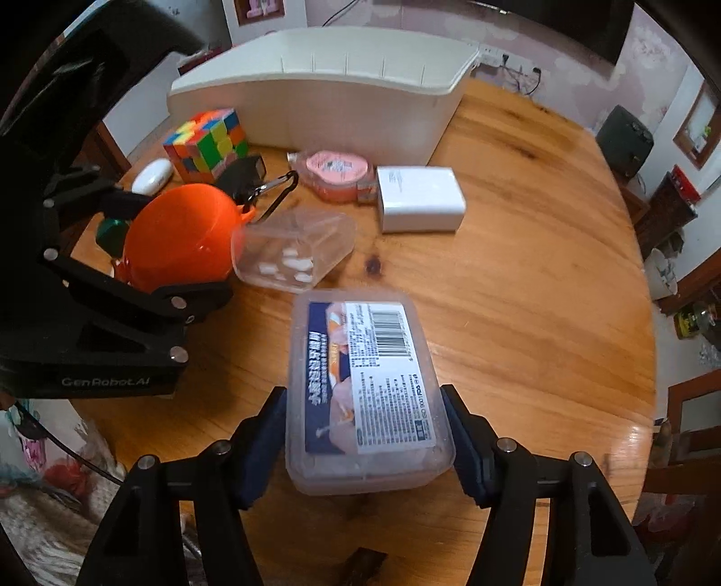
which nearer the barcode label at column 370, row 383 or the spot at column 514, row 442 ... spot at column 514, row 442
camera-nearest of the spot at column 270, row 123 and the spot at column 333, row 551 ... spot at column 333, row 551
farther one between the spot at column 207, row 490 and the spot at column 343, row 273 ... spot at column 343, row 273
the barcode label at column 370, row 383 to the spot at column 343, row 273 straight line (inches) ... 3.6
depth reading for the spot at column 367, row 119 (inches) ... 6.3
distance camera to the spot at column 534, row 332 (inches) ... 6.3
